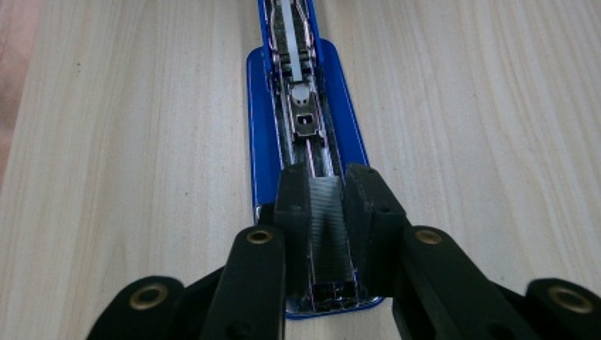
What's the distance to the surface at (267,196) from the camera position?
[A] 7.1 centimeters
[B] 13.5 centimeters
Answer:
B
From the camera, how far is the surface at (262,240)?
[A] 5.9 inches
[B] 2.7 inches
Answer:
B
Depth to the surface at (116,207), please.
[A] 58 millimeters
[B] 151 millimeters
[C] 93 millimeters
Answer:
B
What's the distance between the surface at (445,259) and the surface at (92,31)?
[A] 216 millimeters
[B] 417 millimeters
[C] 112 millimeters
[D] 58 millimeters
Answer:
A
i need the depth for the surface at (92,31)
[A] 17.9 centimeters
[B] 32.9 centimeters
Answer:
A
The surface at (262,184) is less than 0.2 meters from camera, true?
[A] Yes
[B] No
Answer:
A
